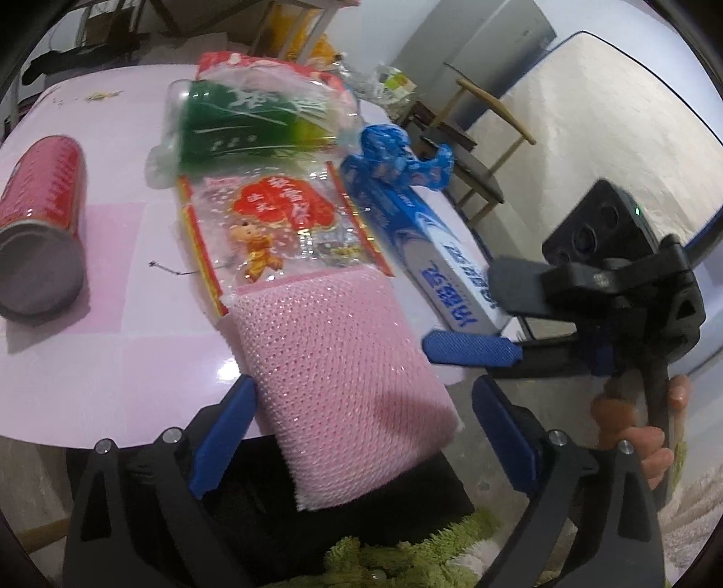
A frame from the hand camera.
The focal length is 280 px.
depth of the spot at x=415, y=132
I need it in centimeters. ~130.4 centimeters.
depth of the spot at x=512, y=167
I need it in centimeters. ~129.0 centimeters.
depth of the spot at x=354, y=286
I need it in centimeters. ~13.6 centimeters.
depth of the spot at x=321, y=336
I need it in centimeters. ~11.6 centimeters.
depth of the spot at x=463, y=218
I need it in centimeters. ~155.2 centimeters.
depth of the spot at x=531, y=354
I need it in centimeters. ~13.8 centimeters.
